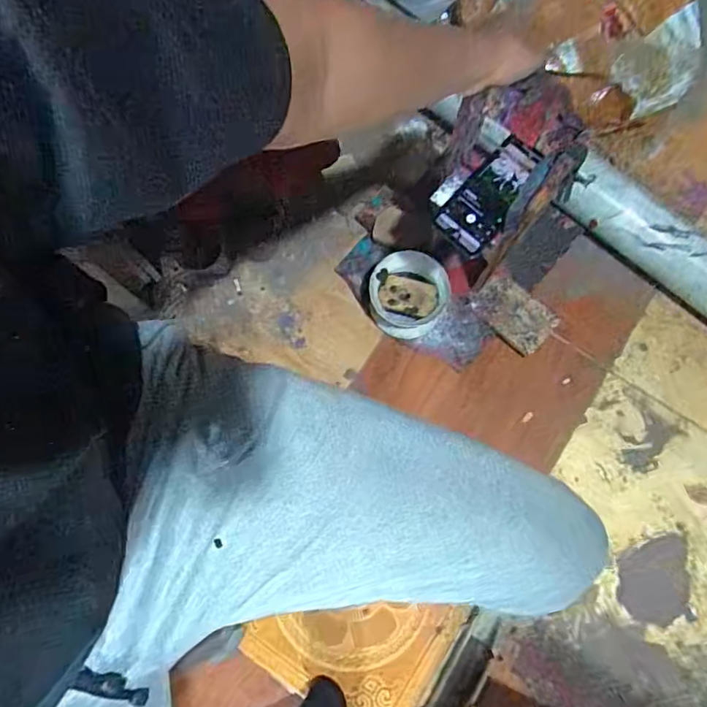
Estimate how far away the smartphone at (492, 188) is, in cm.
66.5
